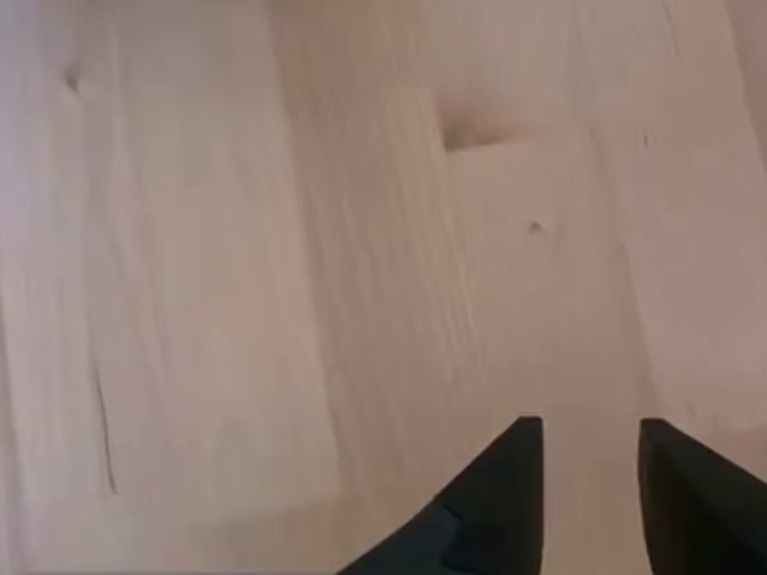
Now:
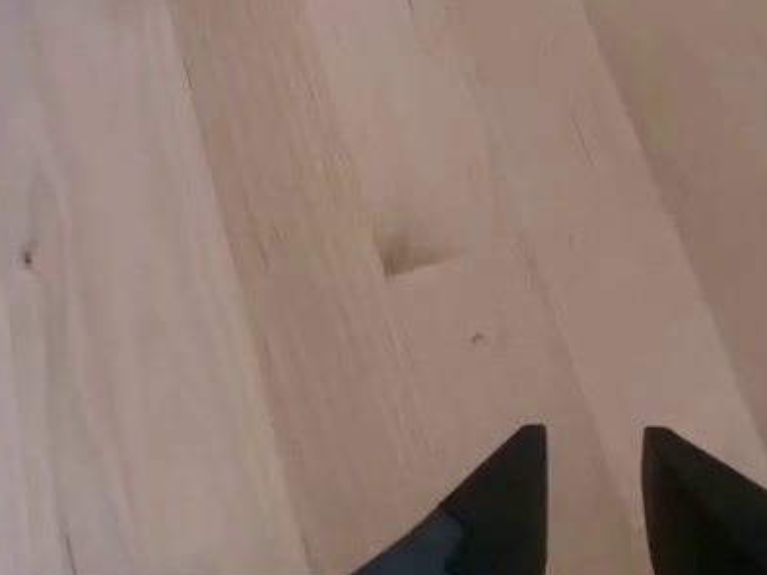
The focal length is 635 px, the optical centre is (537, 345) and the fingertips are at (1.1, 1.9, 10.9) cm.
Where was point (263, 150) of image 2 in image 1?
[329, 0]
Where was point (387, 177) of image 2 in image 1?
[459, 45]
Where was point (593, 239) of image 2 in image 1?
[669, 140]
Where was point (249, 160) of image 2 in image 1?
[314, 9]
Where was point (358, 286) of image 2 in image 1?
[415, 162]
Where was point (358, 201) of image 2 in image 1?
[425, 68]
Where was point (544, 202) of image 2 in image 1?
[623, 92]
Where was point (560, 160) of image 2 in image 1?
[645, 47]
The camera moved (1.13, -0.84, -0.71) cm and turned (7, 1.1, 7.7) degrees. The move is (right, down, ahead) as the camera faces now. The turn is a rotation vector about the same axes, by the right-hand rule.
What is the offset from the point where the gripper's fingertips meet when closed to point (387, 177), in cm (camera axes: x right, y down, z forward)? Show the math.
Match in image 1: (459, 45)
Lens distortion: small
Without the rotation = (459, 45) rotated by (-7, -1.1, -7.7) degrees = (418, 147)
Disparity in x = 418 - 387 = 31 px
Pixels from centre = 418 - 537 = -119 px
Depth = (focal length * move right - pixels from centre * move ahead) / disparity = (635 * 1.13 - (-119) * (-0.71)) / 31 = (717.55 - 84.49) / 31 = 633.06 / 31 = 20.4 cm
Right of the camera = (x - centre x) * depth / focal length = (387 - 537) * 20.4 / 635 = -4.8 cm
Down from the camera = (y - centre y) * depth / focal length = (177 - 345) * 20.4 / 635 = -5.4 cm
Offset = (right, down, depth) - fingertips = (-4.8, -5.4, 20.4) - (1.1, 1.9, 10.9) = (-5.9, -7.3, 9.5) cm
Between the fingers? no
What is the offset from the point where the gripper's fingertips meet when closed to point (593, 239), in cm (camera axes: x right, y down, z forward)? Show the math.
Match in image 1: (669, 140)
Lens distortion: small
Without the rotation = (669, 140) rotated by (-7, -1.1, -7.7) degrees = (630, 209)
Disparity in x = 630 - 593 = 37 px
Pixels from centre = 630 - 537 = 93 px
Depth = (focal length * move right - pixels from centre * move ahead) / disparity = (635 * 1.13 - 93 * (-0.71)) / 37 = (717.55 - (-66.03)) / 37 = 783.58 / 37 = 21.2 cm
Right of the camera = (x - centre x) * depth / focal length = (593 - 537) * 21.2 / 635 = 1.9 cm
Down from the camera = (y - centre y) * depth / focal length = (239 - 345) * 21.2 / 635 = -3.5 cm
Offset = (right, down, depth) - fingertips = (1.9, -3.5, 21.2) - (1.1, 1.9, 10.9) = (0.8, -5.4, 10.3) cm
Between the fingers? no
